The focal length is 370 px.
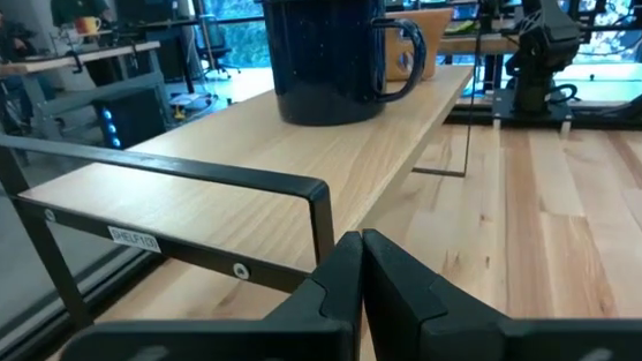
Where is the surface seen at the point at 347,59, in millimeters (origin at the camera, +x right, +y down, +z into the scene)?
(18, -82, 254)

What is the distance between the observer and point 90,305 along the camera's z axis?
31.8 centimetres

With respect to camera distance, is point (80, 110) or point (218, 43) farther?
point (218, 43)

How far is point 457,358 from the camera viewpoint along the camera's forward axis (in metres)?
0.046

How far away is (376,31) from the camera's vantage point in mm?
256

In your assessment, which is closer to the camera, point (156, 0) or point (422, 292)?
point (422, 292)

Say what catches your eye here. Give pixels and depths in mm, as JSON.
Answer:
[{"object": "navy mug", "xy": [338, 57], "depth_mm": 252}]

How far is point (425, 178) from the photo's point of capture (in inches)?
20.04

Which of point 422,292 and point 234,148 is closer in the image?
point 422,292

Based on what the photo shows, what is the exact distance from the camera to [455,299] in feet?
0.212

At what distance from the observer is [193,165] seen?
0.447 ft

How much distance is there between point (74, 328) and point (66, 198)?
16.5 centimetres

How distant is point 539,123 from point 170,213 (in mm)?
648

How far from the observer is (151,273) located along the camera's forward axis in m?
0.371

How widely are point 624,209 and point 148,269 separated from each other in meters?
0.508

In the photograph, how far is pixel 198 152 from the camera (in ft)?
0.786

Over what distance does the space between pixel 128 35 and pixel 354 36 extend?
11.339 ft

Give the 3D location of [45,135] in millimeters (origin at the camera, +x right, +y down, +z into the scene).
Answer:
(-1908, -311, 2576)
